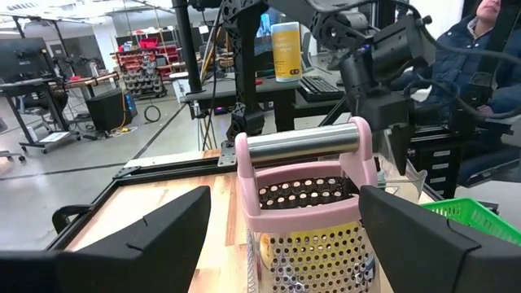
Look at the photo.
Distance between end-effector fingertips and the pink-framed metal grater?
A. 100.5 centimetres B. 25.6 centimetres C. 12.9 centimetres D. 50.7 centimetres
C
